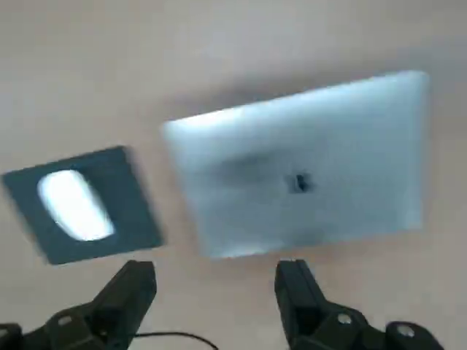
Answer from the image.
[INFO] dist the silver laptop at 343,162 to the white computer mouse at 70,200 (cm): 38.0
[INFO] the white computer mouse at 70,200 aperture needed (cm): 11.8
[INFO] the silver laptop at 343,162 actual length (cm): 31.2
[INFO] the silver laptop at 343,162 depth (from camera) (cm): 35.6
